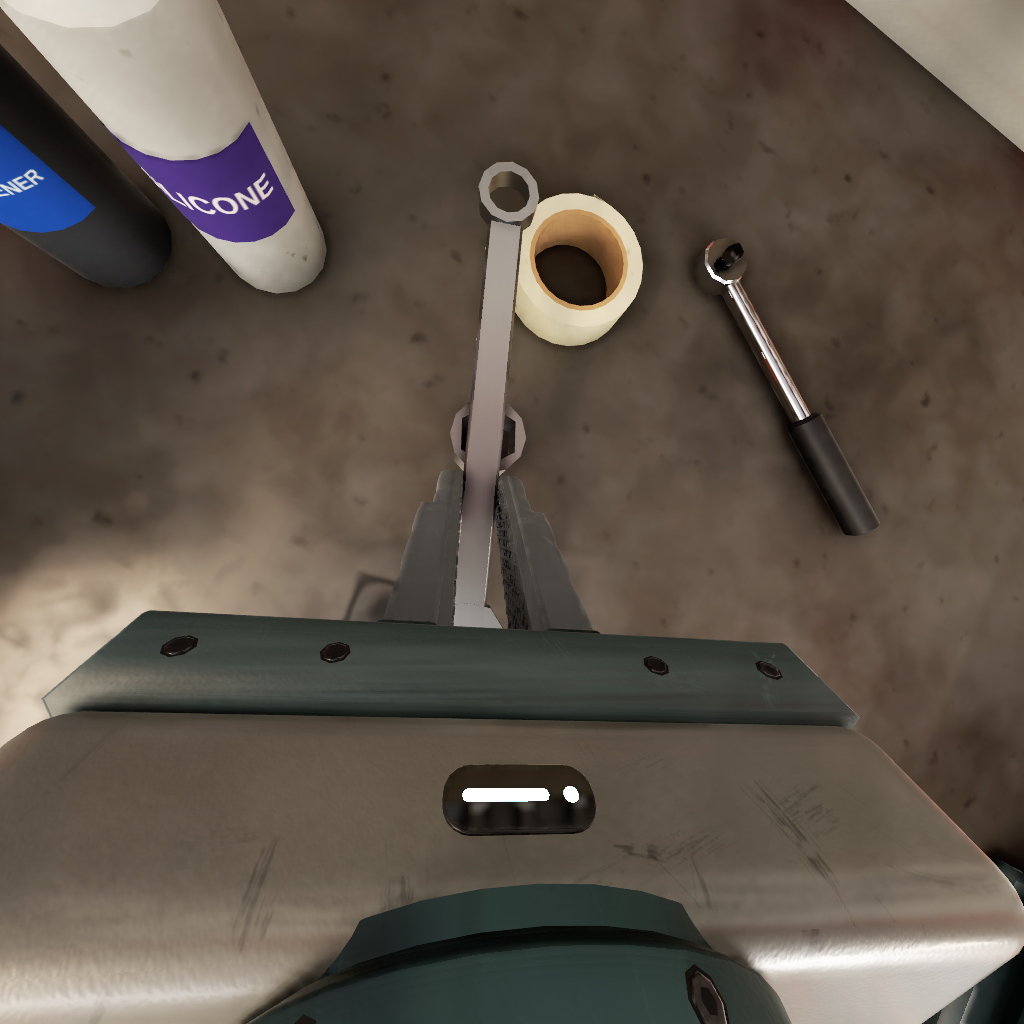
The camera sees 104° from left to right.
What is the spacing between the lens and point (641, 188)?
30.4 centimetres

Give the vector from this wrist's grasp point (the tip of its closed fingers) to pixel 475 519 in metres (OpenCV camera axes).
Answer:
(-0.002, 0.013, -0.003)

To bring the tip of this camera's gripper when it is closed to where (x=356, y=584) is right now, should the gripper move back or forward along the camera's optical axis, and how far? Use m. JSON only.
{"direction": "forward", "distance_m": 0.062}

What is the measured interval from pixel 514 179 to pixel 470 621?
23.5cm

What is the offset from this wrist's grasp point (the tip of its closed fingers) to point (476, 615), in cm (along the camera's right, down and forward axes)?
(-0.1, 6.3, -0.4)

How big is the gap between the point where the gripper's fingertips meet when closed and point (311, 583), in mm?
143

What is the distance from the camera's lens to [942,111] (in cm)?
34.7

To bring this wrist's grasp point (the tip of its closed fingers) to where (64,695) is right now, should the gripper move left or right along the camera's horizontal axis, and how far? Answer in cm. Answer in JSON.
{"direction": "left", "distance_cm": 4.4}

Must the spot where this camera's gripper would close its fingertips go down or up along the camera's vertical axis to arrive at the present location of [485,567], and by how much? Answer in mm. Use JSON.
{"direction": "down", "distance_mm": 38}

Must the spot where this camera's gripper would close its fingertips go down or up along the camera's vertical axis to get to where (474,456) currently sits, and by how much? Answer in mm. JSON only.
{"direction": "up", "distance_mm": 19}

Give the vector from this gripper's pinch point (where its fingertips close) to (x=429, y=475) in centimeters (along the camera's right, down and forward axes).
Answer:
(-4.1, -1.6, 7.0)

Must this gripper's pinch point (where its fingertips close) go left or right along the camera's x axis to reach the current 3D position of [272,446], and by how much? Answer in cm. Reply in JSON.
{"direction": "left", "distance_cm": 14.2}

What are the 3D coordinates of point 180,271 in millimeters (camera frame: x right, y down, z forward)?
(-215, -156, 256)

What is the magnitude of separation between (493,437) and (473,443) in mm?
11

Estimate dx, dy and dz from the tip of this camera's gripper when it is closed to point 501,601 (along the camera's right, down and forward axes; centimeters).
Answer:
(1.0, 7.3, 7.6)

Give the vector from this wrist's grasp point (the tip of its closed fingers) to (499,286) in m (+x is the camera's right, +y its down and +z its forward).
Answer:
(0.011, -0.109, 0.000)

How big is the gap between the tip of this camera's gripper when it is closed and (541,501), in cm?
9.0

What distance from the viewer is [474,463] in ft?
0.672

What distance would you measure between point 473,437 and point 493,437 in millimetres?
10

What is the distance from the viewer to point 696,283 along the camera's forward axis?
1.011 feet
